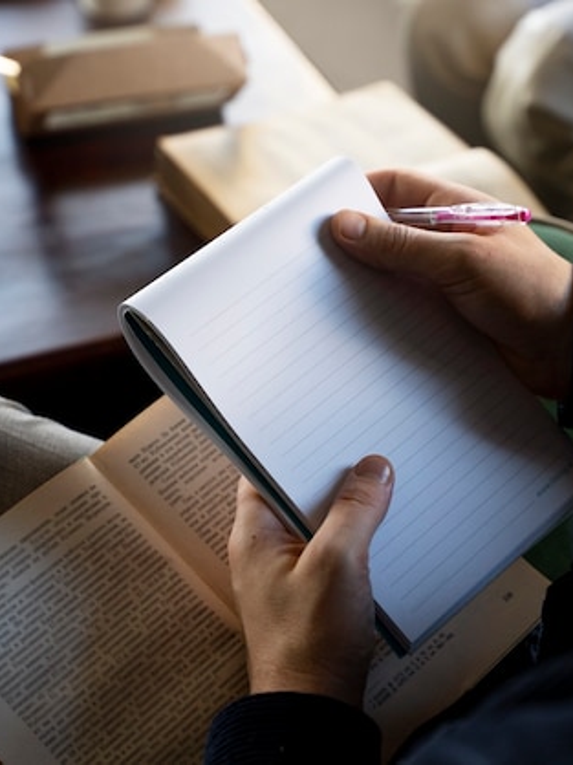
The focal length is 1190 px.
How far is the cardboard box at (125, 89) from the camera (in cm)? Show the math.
Endpoints: (9, 93), (246, 57)
Real size ≈ 23.5 cm
Size in pixels = √((246 − 9)² + (93 − 57)²) = 240 px
Distance = focal length × real size ÷ size in pixels = 1190 × 23.5 ÷ 240 = 116.5 cm
